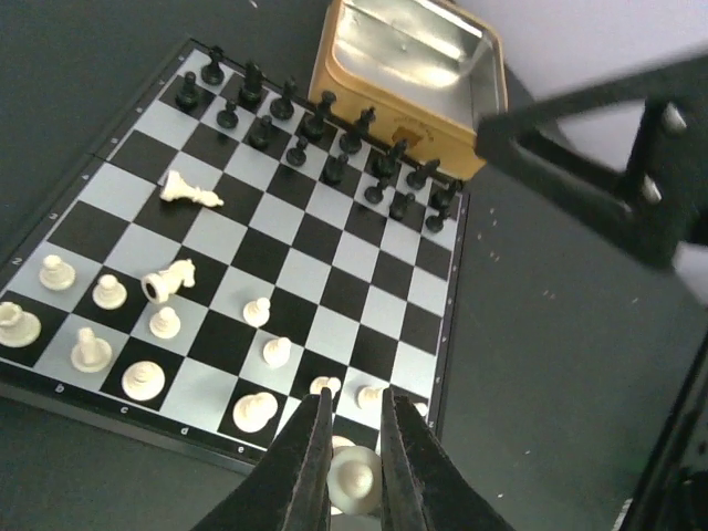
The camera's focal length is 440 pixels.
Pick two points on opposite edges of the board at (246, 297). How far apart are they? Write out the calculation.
True size ~ 27.3 cm
Edge pixels: (59, 194), (441, 404)
Size in the image = sqrt((441 - 59)**2 + (404 - 194)**2) = 436 px
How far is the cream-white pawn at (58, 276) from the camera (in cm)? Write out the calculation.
True size ~ 1.8 cm
Edge pixels: (42, 264), (69, 285)
Size in the image = sqrt((69 - 42)**2 + (285 - 264)**2) = 34 px
Depth = focal length * true size / size in the image = 440 * 1.8 / 34 = 23.3 cm
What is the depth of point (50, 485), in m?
0.206
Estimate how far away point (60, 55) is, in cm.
30.1
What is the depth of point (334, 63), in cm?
33.9
